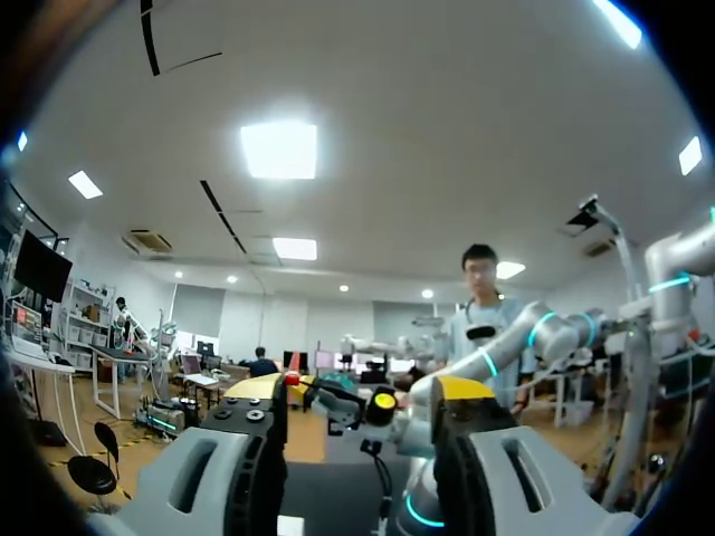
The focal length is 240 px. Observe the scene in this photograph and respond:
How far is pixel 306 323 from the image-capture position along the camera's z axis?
5.227 meters

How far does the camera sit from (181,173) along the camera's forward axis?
1661 millimetres

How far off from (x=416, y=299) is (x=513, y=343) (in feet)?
16.559

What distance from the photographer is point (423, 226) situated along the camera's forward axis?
276.9 cm

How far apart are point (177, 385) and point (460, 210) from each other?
219.68 inches

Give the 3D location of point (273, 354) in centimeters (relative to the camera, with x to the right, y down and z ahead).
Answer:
(-202.3, 175.5, 486.6)

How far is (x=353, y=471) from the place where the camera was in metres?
0.597

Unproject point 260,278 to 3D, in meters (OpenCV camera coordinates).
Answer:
(-2.038, 0.040, 4.425)

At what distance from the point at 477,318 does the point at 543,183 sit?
1.888 m

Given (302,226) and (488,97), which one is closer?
(488,97)

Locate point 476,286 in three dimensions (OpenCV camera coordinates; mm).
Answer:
(527, 46, 1016)

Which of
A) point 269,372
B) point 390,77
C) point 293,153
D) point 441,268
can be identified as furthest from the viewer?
point 441,268

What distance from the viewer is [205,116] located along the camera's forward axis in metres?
1.166

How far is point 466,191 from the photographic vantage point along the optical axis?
2.095 metres

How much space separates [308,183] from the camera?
6.799ft

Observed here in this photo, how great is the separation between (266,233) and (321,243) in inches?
30.63

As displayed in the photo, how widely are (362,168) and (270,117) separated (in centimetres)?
89.0

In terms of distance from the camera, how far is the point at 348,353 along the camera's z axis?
85.52 inches

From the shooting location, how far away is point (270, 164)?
1732 mm

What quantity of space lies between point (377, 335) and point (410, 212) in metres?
3.461

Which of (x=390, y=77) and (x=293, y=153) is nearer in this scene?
(x=390, y=77)

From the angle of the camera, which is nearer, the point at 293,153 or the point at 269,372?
the point at 293,153

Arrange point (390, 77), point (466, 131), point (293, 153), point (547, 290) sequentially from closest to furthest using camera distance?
point (390, 77) → point (466, 131) → point (293, 153) → point (547, 290)
